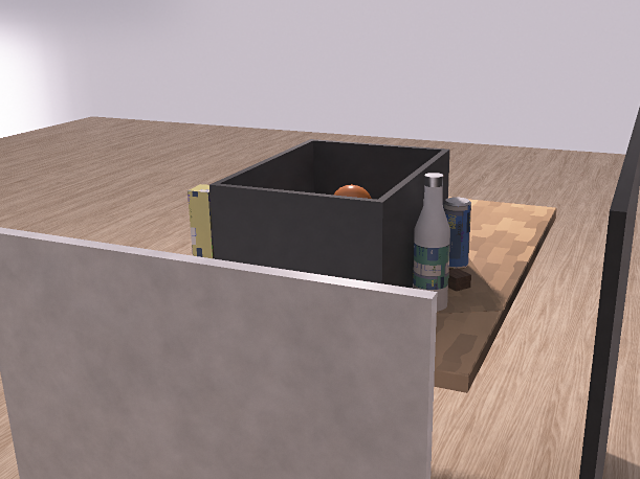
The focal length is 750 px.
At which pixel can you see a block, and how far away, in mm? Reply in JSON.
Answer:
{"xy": [459, 279], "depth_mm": 1340}

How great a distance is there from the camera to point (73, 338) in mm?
1014

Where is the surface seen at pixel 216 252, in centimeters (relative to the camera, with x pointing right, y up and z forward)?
(-17.4, -2.2, 126.5)

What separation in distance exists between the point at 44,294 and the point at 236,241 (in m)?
0.33

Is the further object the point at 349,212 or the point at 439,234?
the point at 439,234

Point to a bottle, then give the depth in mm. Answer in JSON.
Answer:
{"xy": [433, 243], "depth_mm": 1224}

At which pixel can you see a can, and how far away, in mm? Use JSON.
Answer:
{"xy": [459, 230], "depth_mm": 1415}

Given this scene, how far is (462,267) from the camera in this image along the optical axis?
1442 mm

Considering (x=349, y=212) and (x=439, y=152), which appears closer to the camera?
(x=349, y=212)

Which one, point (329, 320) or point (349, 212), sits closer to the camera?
point (329, 320)

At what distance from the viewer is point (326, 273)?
46.85 inches

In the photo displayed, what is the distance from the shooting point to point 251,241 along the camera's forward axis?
122.8 cm

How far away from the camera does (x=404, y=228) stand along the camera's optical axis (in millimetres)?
1235

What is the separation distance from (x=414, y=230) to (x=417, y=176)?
0.10 metres

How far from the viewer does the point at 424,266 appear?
1.24 metres

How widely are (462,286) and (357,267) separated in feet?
0.90

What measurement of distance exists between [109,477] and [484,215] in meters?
1.06

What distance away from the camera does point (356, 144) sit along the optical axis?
1522 millimetres

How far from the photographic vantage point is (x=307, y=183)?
155.7 cm

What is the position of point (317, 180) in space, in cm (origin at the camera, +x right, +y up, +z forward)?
(-0.4, 12.5, 158.3)
